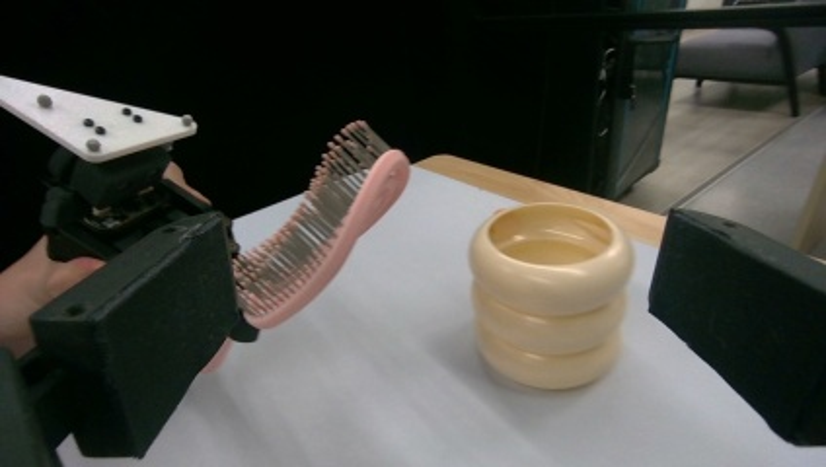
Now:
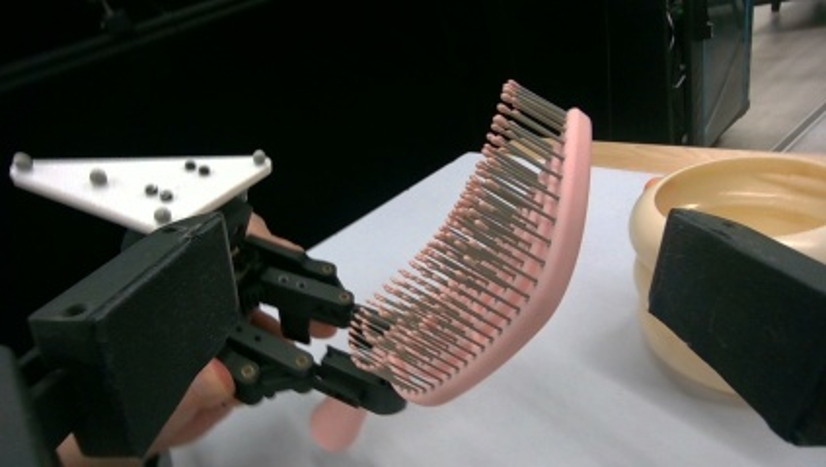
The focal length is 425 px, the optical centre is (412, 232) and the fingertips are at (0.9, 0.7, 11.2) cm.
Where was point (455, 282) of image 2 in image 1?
[288, 256]
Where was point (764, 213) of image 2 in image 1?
[570, 248]
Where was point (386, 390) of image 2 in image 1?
[241, 318]
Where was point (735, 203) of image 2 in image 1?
[553, 239]
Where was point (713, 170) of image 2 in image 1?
[544, 211]
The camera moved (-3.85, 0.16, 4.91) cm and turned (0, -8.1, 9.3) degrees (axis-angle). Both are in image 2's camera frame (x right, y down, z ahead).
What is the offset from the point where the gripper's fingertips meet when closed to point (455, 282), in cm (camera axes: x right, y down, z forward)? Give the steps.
In image 1: (288, 256)
Lens distortion: small
Without the rotation = (288, 256) rotated by (0, 8.1, -9.3) degrees = (356, 270)
Shift in x = 356 - 455 = -99 px
Pixels from centre = 356 - 412 = -56 px
Depth = (focal length * move right - pixels from centre * move ahead) / shift = (425 * (-3.85) - (-56) * 4.91) / (-99) = (-1636.25 - (-274.96)) / (-99) = -1361.29 / (-99) = 13.8 cm
Right of the camera = (x - centre x) * depth / focal length = (455 - 412) * 13.8 / 425 = 1.4 cm
Down from the camera = (y - centre y) * depth / focal length = (282 - 232) * 13.8 / 425 = 1.6 cm
Offset = (right, down, depth) - fingertips = (1.4, 1.6, 13.8) - (0.9, 0.7, 11.2) = (0.5, 0.9, 2.6) cm
Between the fingers? no
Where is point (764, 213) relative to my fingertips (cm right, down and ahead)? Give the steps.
In image 1: (570, 248)
Lens distortion: small
Without the rotation = (570, 248) rotated by (0, 8.1, -9.3) degrees = (643, 217)
Shift in x = 643 - 764 = -121 px
Pixels from centre = 643 - 412 = 231 px
Depth = (focal length * move right - pixels from centre * move ahead) / shift = (425 * (-3.85) - 231 * 4.91) / (-121) = (-1636.25 - 1134.21) / (-121) = -2770.46 / (-121) = 22.9 cm
Right of the camera: about 19.2 cm
Down from the camera: about -1.1 cm
Offset = (right, down, depth) - fingertips = (19.2, -1.1, 22.9) - (0.9, 0.7, 11.2) = (18.3, -1.8, 11.7) cm
Between the fingers? no
